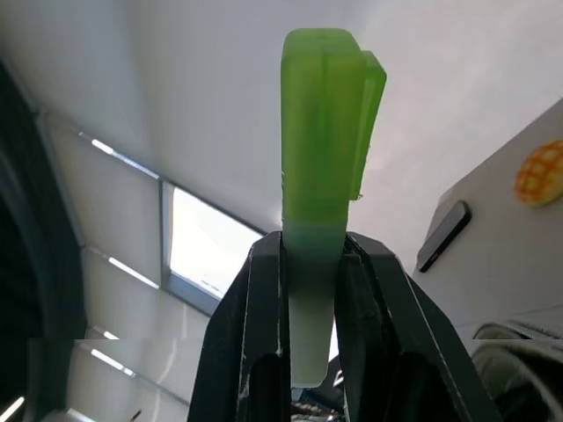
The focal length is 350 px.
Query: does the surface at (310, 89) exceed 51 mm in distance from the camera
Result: Yes.
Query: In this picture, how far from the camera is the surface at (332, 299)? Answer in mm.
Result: About 92 mm.
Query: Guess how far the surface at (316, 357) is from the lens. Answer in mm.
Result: About 109 mm.
